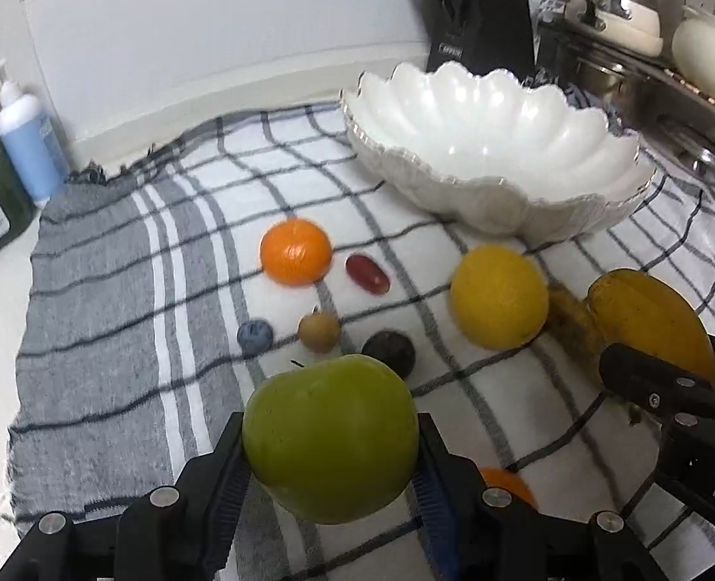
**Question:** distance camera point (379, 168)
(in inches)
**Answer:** 11.6 in.

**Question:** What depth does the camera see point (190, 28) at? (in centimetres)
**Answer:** 36.8 cm.

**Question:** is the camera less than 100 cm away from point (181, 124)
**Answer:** Yes.

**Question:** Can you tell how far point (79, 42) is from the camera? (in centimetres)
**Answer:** 30.2 cm.

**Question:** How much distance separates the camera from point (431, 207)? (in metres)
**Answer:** 0.278 m.

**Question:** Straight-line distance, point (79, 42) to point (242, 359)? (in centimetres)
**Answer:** 41.9 cm.

